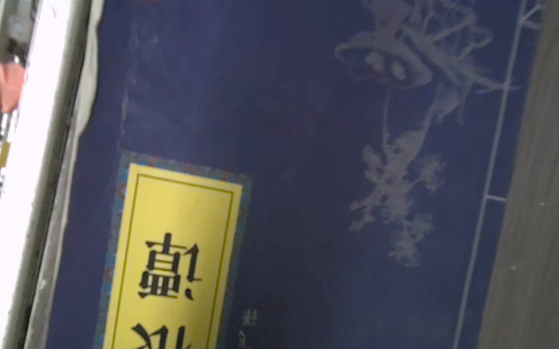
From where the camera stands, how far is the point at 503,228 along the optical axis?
0.471 ft

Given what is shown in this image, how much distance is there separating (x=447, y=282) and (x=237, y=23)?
9.6 centimetres

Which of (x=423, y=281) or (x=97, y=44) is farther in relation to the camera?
(x=423, y=281)

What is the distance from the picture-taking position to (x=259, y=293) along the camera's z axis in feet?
0.358

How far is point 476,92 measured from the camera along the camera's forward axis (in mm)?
138

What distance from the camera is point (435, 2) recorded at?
132mm

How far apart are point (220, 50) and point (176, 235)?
1.87 inches

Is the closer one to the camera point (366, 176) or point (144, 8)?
point (144, 8)

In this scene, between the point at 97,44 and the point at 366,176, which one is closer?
the point at 97,44

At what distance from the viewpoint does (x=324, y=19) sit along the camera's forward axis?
11.9 cm

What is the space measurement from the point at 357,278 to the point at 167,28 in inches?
3.33

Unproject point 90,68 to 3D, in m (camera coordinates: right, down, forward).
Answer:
(-0.048, -0.025, 0.094)

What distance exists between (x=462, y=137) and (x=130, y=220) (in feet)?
0.334

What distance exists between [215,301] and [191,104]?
0.166 feet

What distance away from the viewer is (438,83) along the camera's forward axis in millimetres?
133

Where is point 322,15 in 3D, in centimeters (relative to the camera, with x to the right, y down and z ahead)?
(1.0, -4.0, 11.8)

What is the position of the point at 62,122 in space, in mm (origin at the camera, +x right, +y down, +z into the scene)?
(-56, -13, 92)

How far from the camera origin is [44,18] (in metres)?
0.091

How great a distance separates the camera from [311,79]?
0.383 feet

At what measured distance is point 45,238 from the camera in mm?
89
